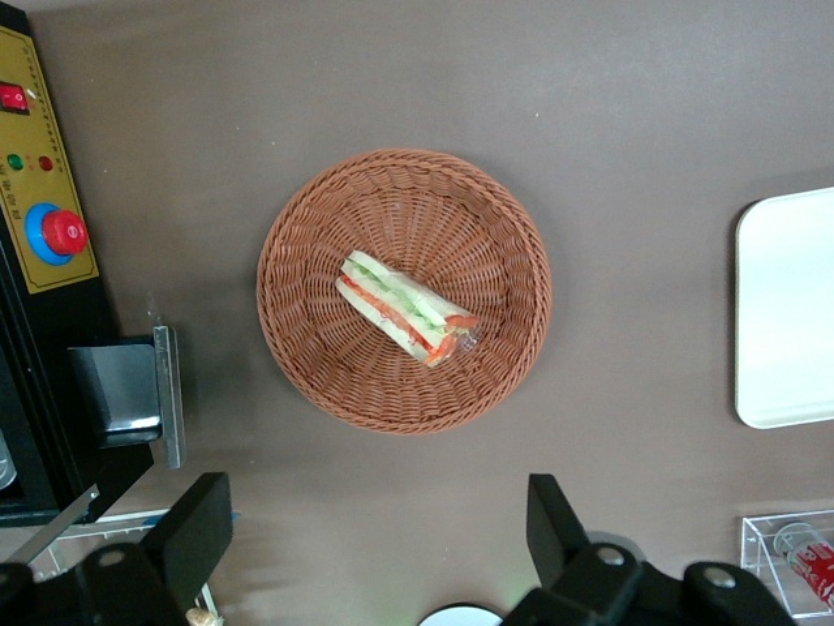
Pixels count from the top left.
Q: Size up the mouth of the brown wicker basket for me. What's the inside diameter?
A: About 273 millimetres.
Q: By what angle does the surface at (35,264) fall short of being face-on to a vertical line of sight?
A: About 90 degrees.
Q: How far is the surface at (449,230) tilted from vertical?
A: About 86 degrees.
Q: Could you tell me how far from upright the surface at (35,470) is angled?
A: About 84 degrees.
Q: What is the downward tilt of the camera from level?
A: About 73 degrees.
